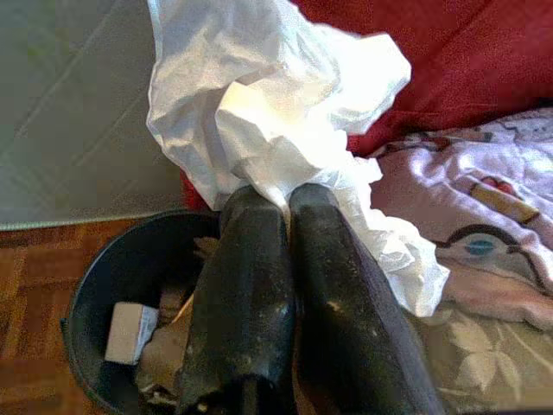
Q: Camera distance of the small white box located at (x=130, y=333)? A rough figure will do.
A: 50 centimeters
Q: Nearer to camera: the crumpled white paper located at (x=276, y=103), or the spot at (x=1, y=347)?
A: The crumpled white paper located at (x=276, y=103)
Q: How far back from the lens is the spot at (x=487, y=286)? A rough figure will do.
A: 27 centimeters
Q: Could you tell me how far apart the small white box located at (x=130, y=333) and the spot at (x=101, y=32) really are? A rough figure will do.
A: 41 centimeters
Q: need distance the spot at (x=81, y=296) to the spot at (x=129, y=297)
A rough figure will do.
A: 9 centimeters
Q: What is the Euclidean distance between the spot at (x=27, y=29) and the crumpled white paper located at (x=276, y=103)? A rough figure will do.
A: 50 centimeters
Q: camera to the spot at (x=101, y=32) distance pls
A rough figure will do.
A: 45 centimeters
